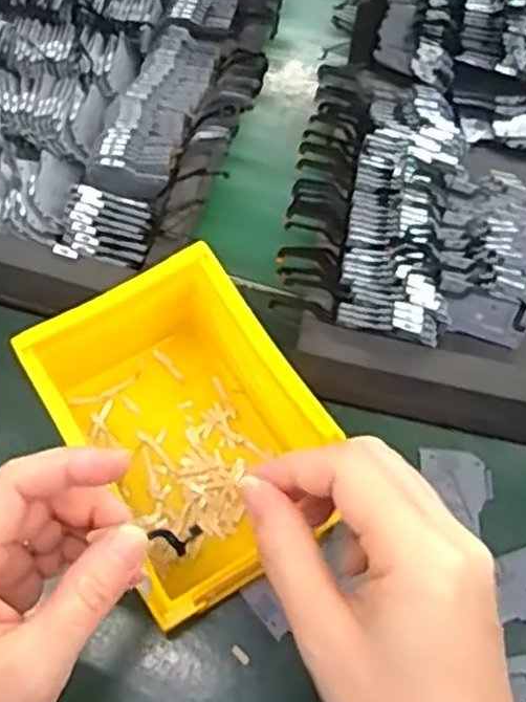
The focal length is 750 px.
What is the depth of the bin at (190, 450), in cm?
35.3
